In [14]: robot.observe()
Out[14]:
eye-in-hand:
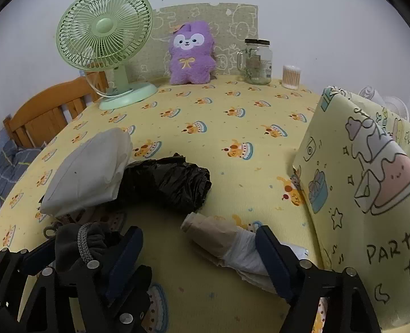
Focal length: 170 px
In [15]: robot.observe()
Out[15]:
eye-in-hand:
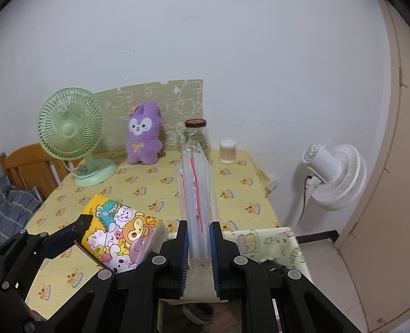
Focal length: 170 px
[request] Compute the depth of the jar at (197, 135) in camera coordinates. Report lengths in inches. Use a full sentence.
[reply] The camera's distance to the jar at (197, 135) comes out to 22.2 inches.
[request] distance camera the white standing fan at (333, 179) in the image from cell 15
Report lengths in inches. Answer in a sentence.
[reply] The white standing fan at (333, 179) in the image from cell 15 is at a depth of 21.3 inches.
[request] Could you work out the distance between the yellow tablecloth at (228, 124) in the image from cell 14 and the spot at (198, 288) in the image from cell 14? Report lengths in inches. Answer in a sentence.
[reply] Going straight from the yellow tablecloth at (228, 124) in the image from cell 14 to the spot at (198, 288) in the image from cell 14 covers 8.7 inches.
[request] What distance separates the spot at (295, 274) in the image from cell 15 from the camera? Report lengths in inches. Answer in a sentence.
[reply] Measured from the camera, the spot at (295, 274) in the image from cell 15 is 2.4 inches away.
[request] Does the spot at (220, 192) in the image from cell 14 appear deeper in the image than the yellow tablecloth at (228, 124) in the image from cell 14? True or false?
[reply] False.
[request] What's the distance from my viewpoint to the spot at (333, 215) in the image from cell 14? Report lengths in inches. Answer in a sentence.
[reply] The spot at (333, 215) in the image from cell 14 has a depth from the camera of 3.5 inches.
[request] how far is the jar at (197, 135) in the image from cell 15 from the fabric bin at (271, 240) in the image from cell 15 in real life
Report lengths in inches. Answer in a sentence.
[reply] The straight-line distance between the fabric bin at (271, 240) in the image from cell 15 and the jar at (197, 135) in the image from cell 15 is 16.3 inches.
